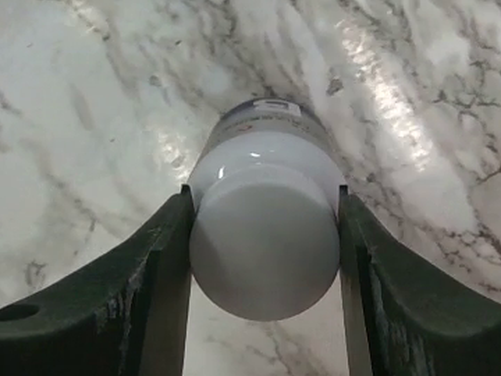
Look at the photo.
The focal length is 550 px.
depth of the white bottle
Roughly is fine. approx. 133 millimeters
